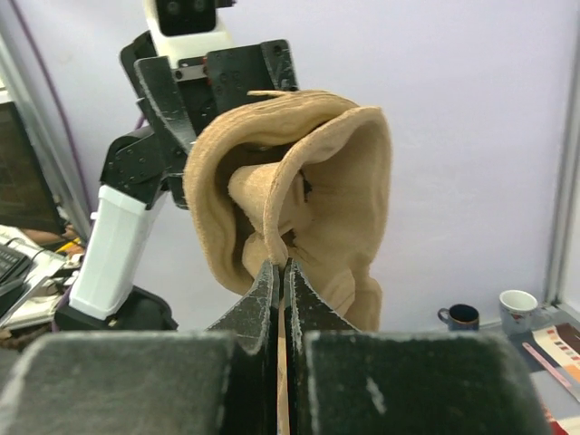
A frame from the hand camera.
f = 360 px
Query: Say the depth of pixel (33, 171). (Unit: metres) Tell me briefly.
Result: Close to 0.534 m.
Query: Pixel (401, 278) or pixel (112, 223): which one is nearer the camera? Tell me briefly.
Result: Should be pixel (112, 223).
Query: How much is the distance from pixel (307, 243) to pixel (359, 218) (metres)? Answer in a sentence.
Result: The distance is about 0.031 m.
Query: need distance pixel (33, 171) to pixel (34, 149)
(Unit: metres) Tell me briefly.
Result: Best guess: 0.034 m.
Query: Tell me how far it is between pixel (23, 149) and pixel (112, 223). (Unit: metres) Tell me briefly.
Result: Straight line: 0.268 m.
